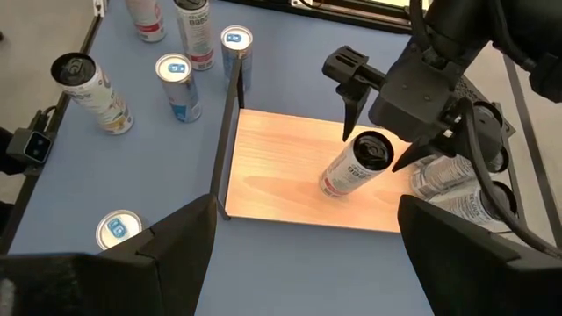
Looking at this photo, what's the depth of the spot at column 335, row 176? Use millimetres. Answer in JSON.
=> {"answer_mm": 434}
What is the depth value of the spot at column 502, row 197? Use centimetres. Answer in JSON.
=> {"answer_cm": 37.0}
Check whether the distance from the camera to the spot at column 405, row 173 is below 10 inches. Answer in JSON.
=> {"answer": false}
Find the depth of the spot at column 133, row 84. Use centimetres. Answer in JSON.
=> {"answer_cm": 55.0}
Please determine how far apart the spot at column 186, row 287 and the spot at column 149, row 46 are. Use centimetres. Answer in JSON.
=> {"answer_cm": 62.8}
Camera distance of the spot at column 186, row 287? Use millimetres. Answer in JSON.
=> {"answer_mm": 78}
